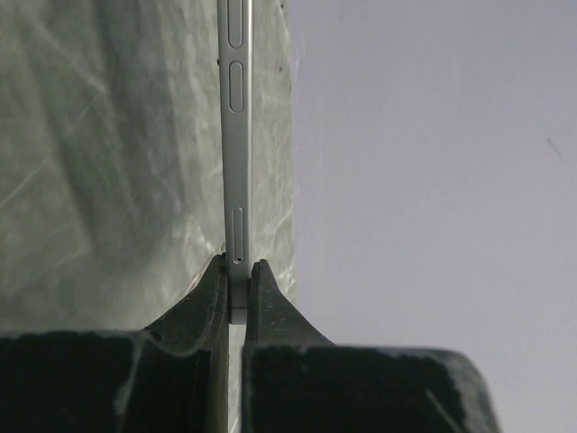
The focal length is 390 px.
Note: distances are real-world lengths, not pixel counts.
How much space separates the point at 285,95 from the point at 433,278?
0.782 ft

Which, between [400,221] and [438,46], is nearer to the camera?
[438,46]

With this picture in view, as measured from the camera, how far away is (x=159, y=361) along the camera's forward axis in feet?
0.132

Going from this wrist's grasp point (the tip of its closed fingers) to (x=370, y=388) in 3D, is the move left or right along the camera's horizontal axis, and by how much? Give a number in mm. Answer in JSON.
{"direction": "right", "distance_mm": 23}

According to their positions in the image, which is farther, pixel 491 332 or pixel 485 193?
pixel 491 332

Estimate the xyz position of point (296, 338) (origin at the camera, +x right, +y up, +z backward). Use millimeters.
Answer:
(1, -24, -75)

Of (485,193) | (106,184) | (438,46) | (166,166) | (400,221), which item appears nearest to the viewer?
(106,184)

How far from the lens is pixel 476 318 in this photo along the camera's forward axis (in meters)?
0.420

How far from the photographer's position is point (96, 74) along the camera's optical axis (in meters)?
0.130

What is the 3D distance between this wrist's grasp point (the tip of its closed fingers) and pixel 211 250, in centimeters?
9.6

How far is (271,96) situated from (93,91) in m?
0.179

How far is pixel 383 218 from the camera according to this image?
38.6cm

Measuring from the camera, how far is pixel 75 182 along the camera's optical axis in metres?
0.129

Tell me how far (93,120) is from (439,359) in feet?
0.445

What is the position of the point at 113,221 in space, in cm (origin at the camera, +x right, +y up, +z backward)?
(-7.0, -0.2, -15.0)

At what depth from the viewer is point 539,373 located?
436mm

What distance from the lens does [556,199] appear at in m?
0.327

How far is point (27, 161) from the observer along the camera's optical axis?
0.363ft

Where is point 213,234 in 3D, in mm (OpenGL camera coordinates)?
(-46, -11, -237)

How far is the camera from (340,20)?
0.980 feet

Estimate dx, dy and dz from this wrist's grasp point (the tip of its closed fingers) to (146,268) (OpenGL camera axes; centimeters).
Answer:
(-4.9, -0.6, -2.8)

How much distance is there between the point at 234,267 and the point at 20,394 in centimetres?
8.8

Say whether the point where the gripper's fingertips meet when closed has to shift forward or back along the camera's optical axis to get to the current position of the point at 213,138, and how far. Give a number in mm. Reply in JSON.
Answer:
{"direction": "forward", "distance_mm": 70}

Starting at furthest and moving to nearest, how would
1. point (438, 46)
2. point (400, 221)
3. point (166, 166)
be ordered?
point (400, 221) > point (438, 46) > point (166, 166)

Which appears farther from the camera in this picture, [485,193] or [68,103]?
[485,193]

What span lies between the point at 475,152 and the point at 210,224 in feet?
0.742

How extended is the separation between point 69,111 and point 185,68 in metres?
0.072
